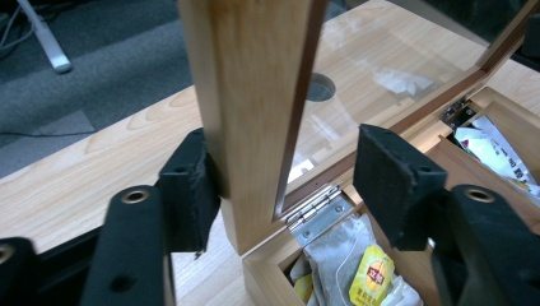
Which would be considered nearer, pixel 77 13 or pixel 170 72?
pixel 170 72

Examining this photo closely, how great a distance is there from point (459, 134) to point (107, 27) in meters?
1.764

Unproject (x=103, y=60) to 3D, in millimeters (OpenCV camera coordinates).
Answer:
(-801, -447, 1322)

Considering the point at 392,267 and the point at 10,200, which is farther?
the point at 10,200

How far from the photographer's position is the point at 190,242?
0.284ft

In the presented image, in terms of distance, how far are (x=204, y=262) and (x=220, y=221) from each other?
3.2cm

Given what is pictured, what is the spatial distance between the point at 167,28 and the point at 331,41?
1.406m

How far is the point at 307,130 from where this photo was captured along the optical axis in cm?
27.7

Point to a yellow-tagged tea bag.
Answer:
[371,282]

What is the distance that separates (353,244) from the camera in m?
0.146

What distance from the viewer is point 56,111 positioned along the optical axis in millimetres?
1122

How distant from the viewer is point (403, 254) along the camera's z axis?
0.150 metres

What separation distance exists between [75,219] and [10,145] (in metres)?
1.145

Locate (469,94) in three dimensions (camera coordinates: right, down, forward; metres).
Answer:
(0.150, -0.044, 0.206)

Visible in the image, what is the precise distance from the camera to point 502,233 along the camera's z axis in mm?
55

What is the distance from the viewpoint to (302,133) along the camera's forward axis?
0.902 feet

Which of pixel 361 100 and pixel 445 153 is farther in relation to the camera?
pixel 361 100

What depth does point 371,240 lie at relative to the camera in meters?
0.152
